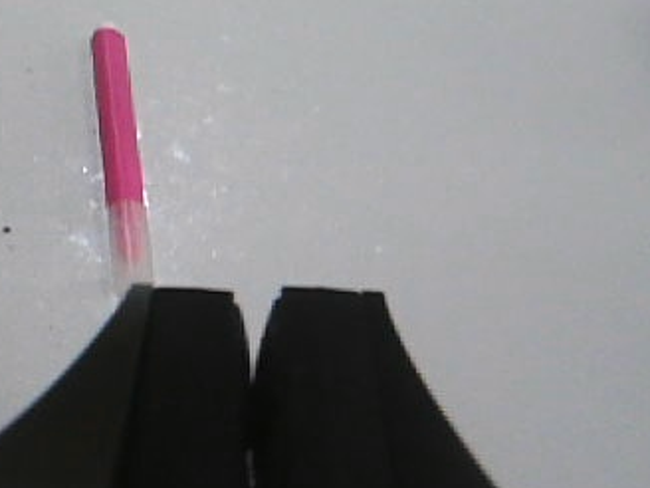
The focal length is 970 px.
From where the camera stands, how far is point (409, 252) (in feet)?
1.306

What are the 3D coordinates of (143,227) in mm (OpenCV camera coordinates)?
(-74, -7, 394)

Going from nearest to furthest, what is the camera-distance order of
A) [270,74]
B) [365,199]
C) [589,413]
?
[589,413], [365,199], [270,74]

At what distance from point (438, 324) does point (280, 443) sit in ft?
0.981

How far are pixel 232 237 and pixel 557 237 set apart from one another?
0.132 m

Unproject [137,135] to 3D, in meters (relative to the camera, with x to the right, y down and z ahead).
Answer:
(-0.081, -0.047, 0.416)

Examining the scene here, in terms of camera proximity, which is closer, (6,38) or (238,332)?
(238,332)

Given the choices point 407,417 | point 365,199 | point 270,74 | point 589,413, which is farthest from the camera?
point 270,74

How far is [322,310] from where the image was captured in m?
0.113

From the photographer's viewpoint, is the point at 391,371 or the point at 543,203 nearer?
the point at 391,371

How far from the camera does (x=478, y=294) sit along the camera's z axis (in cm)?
39.1

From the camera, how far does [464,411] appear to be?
0.369 m

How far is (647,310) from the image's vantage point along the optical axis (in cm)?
39.3

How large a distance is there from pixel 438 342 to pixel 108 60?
0.187 metres

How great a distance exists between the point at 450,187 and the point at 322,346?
31.5cm

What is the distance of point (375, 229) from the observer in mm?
402

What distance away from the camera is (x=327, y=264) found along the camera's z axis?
39.2 cm

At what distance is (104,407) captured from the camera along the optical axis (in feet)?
0.295

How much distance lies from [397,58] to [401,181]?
0.067 meters

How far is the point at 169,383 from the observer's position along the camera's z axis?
98 millimetres

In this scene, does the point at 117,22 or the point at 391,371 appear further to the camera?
the point at 117,22

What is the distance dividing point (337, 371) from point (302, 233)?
0.980 ft

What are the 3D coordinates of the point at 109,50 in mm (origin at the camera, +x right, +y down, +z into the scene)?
(-96, -86, 424)
